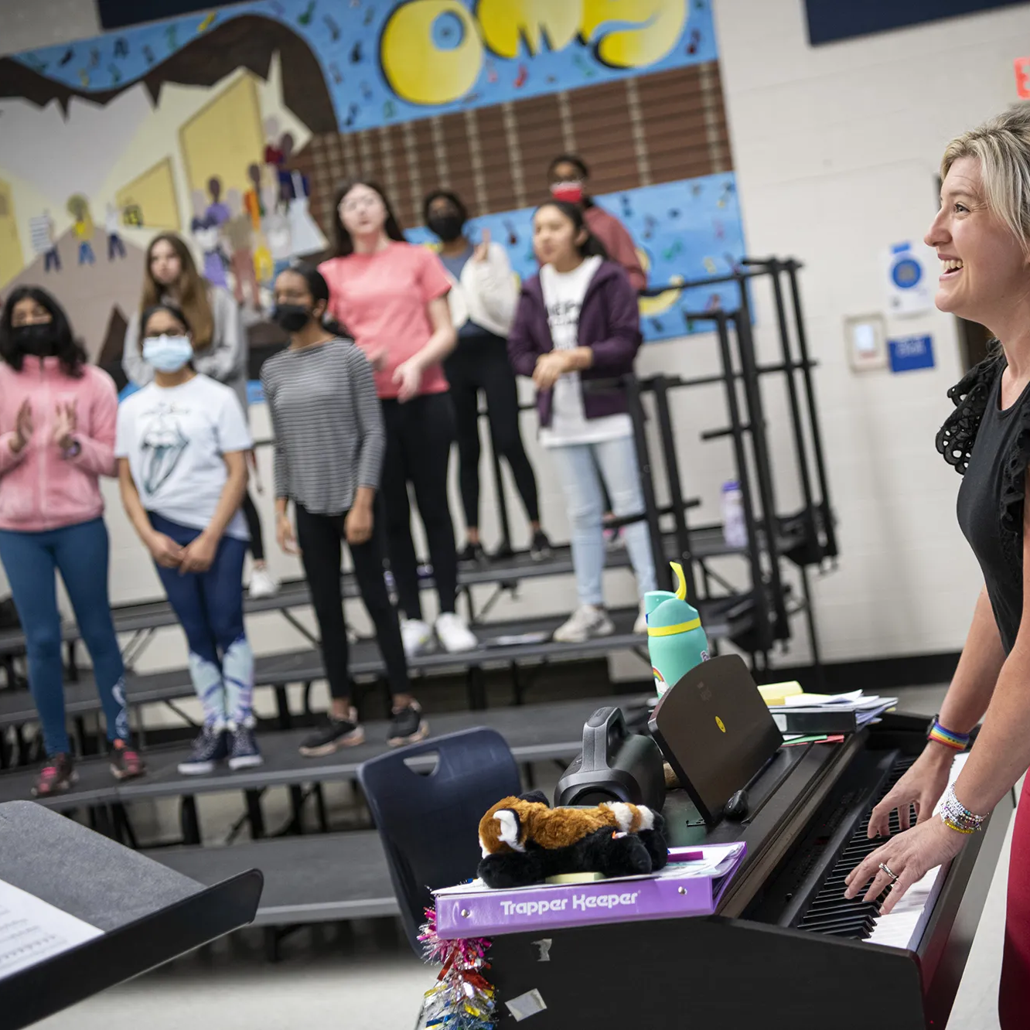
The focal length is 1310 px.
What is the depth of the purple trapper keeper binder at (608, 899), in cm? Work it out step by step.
Opposite edges: (434, 907), (730, 877)
Actual span ≈ 30.2 cm
Span in pixels = √((730 − 434)² + (907 − 877)²) = 298 px
Depth = focal length × actual span ÷ span in pixels = 1310 × 30.2 ÷ 298 = 132.8 cm
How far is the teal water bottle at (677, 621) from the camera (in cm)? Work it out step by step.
Opposite edges: (671, 561), (660, 697)
Actual span ≈ 19.2 cm
Span in pixels = √((671 − 660)² + (697 − 561)²) = 136 px
Depth = focal length × actual span ÷ span in pixels = 1310 × 19.2 ÷ 136 = 184.9 cm
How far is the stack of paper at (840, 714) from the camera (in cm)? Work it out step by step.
Opposite edges: (768, 709), (897, 701)
Actual span ≈ 19.6 cm
Span in pixels = √((897 − 768)² + (709 − 701)²) = 129 px
Depth = focal length × actual span ÷ span in pixels = 1310 × 19.6 ÷ 129 = 199.0 cm
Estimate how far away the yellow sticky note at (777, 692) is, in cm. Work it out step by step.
Opposite edges: (761, 695), (802, 689)
Actual span ≈ 6.8 cm
Span in pixels = √((802 − 761)² + (695 − 689)²) = 41 px
Depth = focal length × actual span ÷ span in pixels = 1310 × 6.8 ÷ 41 = 217.3 cm
